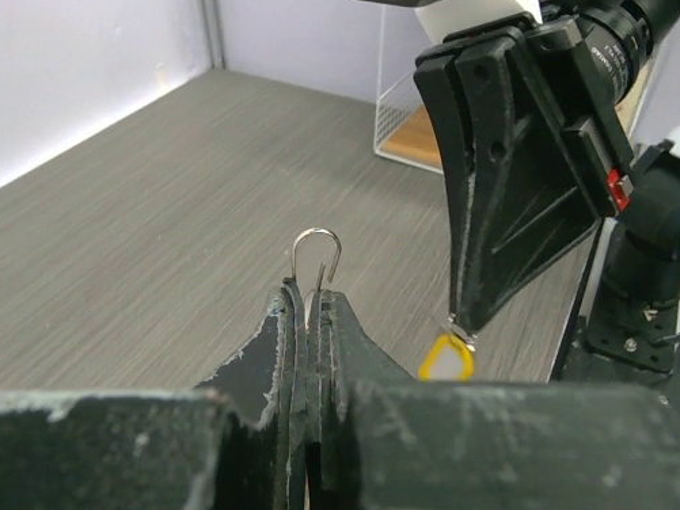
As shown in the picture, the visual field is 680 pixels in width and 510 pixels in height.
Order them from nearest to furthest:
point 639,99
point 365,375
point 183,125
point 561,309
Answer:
point 365,375 < point 561,309 < point 639,99 < point 183,125

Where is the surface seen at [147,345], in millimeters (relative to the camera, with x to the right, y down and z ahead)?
(-180, 84, 493)

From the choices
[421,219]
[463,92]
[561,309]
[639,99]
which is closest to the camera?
[463,92]

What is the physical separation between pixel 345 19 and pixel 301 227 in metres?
0.400

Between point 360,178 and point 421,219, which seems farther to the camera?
point 360,178

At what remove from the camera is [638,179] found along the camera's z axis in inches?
17.78

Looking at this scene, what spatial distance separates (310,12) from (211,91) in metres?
0.216

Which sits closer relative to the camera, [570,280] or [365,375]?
[365,375]

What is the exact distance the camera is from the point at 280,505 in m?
0.063

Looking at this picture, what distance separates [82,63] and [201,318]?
1.631 feet

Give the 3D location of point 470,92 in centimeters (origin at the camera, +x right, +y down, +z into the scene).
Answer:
(5.4, -6.8, 22.2)

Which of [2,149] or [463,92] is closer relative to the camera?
[463,92]

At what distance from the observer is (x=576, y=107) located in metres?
0.225

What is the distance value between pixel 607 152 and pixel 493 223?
0.194ft

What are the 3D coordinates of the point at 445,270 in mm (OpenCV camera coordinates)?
(110, 16, 564)

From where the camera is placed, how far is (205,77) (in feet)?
3.122

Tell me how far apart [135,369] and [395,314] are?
245 mm

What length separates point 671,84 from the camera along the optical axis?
0.688 metres

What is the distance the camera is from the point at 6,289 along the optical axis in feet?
1.802

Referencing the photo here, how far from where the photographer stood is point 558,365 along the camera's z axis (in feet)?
1.557

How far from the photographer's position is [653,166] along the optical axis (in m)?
0.447

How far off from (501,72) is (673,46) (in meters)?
0.609

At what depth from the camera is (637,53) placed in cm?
24.0
